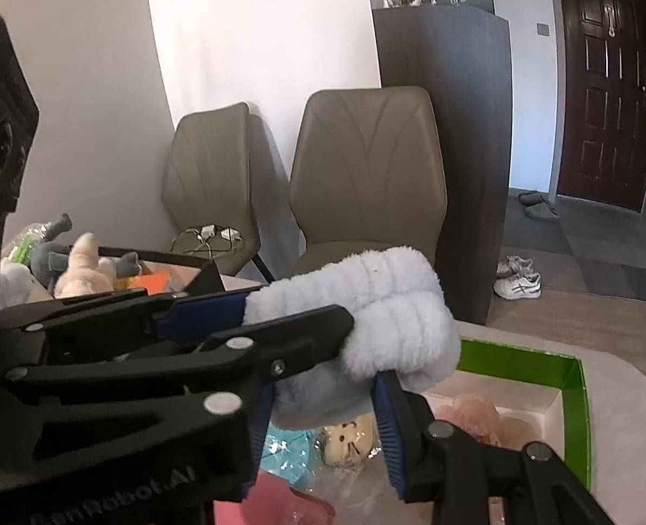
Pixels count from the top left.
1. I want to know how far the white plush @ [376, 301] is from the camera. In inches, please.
4.6 inches
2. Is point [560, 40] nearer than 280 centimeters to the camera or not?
yes
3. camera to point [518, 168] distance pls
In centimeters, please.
210.6 centimeters
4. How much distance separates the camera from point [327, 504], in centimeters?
15.0 centimeters
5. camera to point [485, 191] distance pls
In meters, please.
0.937 meters
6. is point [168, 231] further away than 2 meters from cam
no
